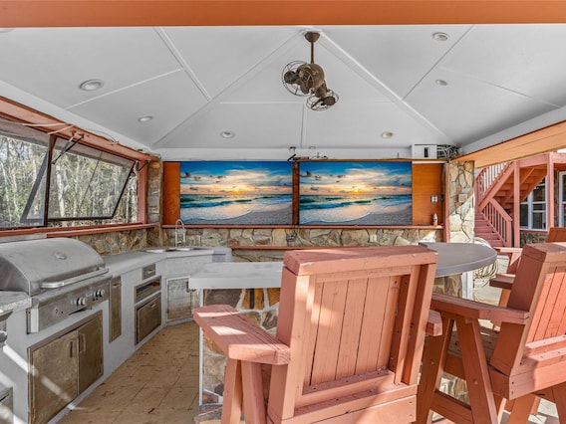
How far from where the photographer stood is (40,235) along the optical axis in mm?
3039

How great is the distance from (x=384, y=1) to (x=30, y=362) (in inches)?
103

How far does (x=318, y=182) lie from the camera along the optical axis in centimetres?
565

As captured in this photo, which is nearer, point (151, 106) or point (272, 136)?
point (151, 106)

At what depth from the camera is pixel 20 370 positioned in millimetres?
1977

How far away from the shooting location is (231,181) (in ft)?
18.5

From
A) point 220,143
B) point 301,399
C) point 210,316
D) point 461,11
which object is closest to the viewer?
point 301,399

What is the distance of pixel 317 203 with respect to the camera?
5.64 meters

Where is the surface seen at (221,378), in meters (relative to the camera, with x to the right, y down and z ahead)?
(-0.37, 1.01, 2.16)

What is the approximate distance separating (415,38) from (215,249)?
3.55 meters

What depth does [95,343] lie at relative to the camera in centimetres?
277

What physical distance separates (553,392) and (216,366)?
1.73 meters

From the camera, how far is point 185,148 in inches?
219

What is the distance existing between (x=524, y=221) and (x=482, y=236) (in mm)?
1570

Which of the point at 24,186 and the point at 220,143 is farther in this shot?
the point at 220,143

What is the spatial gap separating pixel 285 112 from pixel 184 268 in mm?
2459

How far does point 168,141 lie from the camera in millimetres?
5344

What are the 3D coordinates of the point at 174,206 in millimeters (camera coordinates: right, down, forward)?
(-1710, -86, 5665)

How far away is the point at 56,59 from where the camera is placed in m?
2.68

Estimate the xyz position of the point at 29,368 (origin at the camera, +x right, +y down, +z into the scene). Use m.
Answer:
(-1.44, 0.89, 2.04)

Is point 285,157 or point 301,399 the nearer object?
point 301,399

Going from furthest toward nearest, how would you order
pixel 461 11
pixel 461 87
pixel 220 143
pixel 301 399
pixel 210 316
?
pixel 220 143 → pixel 461 87 → pixel 461 11 → pixel 210 316 → pixel 301 399

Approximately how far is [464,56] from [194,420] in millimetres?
3503
